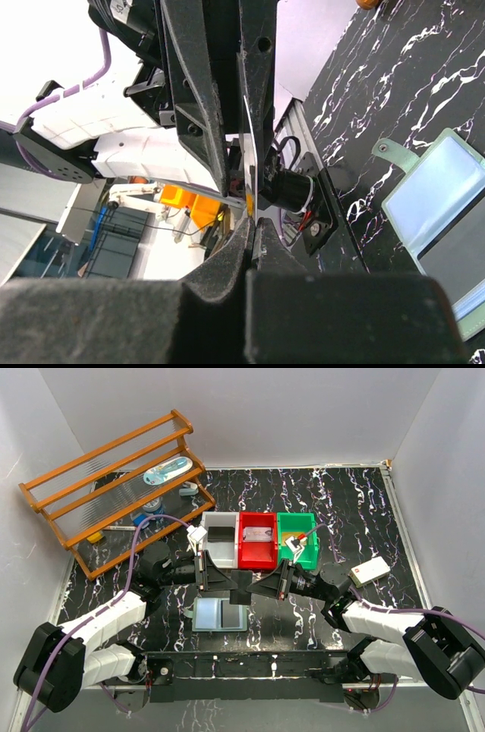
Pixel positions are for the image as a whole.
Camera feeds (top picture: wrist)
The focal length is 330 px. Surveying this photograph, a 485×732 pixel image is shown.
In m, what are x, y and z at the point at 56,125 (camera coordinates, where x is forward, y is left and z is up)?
(0.420, 0.224, 0.069)

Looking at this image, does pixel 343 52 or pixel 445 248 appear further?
pixel 343 52

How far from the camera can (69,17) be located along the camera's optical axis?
2.218 feet

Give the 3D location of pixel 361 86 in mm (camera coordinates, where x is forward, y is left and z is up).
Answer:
(491, -183, 148)

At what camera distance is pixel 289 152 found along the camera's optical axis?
2.254ft

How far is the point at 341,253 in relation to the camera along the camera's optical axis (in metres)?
0.40

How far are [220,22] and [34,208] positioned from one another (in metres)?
3.41

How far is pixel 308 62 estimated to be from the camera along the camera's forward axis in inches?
27.47

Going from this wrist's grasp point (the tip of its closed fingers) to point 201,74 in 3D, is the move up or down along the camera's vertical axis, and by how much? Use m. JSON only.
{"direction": "up", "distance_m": 0.075}

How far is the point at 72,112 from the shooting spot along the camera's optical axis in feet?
1.29

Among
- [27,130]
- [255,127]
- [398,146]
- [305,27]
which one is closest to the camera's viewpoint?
[255,127]

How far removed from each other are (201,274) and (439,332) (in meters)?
0.06

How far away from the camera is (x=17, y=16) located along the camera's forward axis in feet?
2.21

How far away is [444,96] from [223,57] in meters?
0.25

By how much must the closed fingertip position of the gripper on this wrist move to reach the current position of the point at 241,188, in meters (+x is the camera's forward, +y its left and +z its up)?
(0.312, 0.007, 0.010)

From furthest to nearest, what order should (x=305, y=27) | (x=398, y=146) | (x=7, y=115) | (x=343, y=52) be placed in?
(x=7, y=115), (x=305, y=27), (x=343, y=52), (x=398, y=146)

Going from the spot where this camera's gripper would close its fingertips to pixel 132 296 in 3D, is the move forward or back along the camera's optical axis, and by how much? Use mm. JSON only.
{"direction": "back", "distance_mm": 116}

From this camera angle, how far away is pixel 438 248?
0.839 feet

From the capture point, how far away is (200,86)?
0.17 metres

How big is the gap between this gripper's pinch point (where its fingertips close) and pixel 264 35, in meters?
0.10

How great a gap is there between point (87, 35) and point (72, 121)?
375mm

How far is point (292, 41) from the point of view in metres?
0.68

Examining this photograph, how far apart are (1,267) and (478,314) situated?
339.4 cm

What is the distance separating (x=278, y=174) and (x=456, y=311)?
0.985 feet

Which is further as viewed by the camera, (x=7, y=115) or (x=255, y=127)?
(x=7, y=115)

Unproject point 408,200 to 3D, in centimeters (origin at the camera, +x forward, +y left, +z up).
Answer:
(30.8, -16.2, -1.7)

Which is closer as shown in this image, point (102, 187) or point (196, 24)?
point (196, 24)
